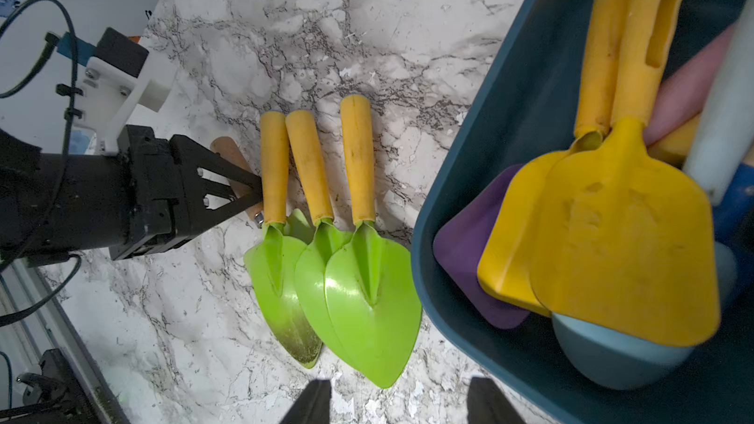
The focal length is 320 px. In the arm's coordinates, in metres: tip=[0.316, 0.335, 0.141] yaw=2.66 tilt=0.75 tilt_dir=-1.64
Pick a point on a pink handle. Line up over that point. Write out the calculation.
Pink handle: at (680, 97)
Spot straight below the gripper: (460, 342)
Gap right in the picture: about 0.124 m
Gap up in the picture: about 0.123 m
Picture right, in the arm's axes = (cos(yaw), sin(yaw)) = (cos(2.66), sin(2.66)) = (-0.886, 0.463)
Picture up, in the arm's axes = (-sin(yaw), cos(yaw)) = (-0.463, -0.886)
Move = gap right * picture right + gap up * picture up = 0.124 * (-0.886, 0.463) + 0.123 * (-0.463, -0.886) = (-0.167, -0.052) m
Goal = tip + move = (0.316, 0.335) + (-0.167, -0.052) = (0.149, 0.283) m
Distance to move = sqrt((-0.167)^2 + (-0.052)^2) = 0.175 m
Lined up before the move (within 0.02 m)? 0.175 >= 0.02, so no
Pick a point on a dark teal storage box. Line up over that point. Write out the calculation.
Dark teal storage box: at (730, 417)
Spot straight below the gripper: (460, 342)
Gap right in the picture: about 0.117 m
Gap up in the picture: about -0.017 m
Picture right, in the arm's axes = (cos(yaw), sin(yaw)) = (cos(2.66), sin(2.66)) = (-0.886, 0.463)
Picture up, in the arm's axes = (-sin(yaw), cos(yaw)) = (-0.463, -0.886)
Move = gap right * picture right + gap up * picture up = 0.117 * (-0.886, 0.463) + (-0.017) * (-0.463, -0.886) = (-0.096, 0.069) m
Goal = tip + move = (0.316, 0.335) + (-0.096, 0.069) = (0.220, 0.404) m
Distance to move = sqrt((-0.096)^2 + 0.069^2) = 0.118 m
Lined up before the move (within 0.02 m)? 0.118 >= 0.02, so no
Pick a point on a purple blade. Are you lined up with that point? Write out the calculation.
Purple blade: at (462, 237)
Spot straight below the gripper: (460, 342)
Gap right in the picture: about 0.009 m
Gap up in the picture: about 0.060 m
Picture right, in the arm's axes = (cos(yaw), sin(yaw)) = (cos(2.66), sin(2.66)) = (-0.886, 0.463)
Picture up, in the arm's axes = (-sin(yaw), cos(yaw)) = (-0.463, -0.886)
Move = gap right * picture right + gap up * picture up = 0.009 * (-0.886, 0.463) + 0.060 * (-0.463, -0.886) = (-0.036, -0.049) m
Goal = tip + move = (0.316, 0.335) + (-0.036, -0.049) = (0.280, 0.286) m
Distance to move = sqrt((-0.036)^2 + (-0.049)^2) = 0.061 m
Lined up (within 0.02 m)? 0.061 >= 0.02, so no
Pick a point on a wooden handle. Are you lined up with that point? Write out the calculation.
Wooden handle: at (356, 105)
Spot straight below the gripper: (460, 342)
Gap right in the picture: about -0.070 m
Gap up in the picture: about 0.164 m
Picture right, in the arm's axes = (cos(yaw), sin(yaw)) = (cos(2.66), sin(2.66)) = (-0.886, 0.463)
Picture up, in the arm's axes = (-sin(yaw), cos(yaw)) = (-0.463, -0.886)
Move = gap right * picture right + gap up * picture up = -0.070 * (-0.886, 0.463) + 0.164 * (-0.463, -0.886) = (-0.014, -0.178) m
Goal = tip + move = (0.316, 0.335) + (-0.014, -0.178) = (0.302, 0.157) m
Distance to move = sqrt((-0.014)^2 + (-0.178)^2) = 0.179 m
Lined up (within 0.02 m)? 0.179 >= 0.02, so no
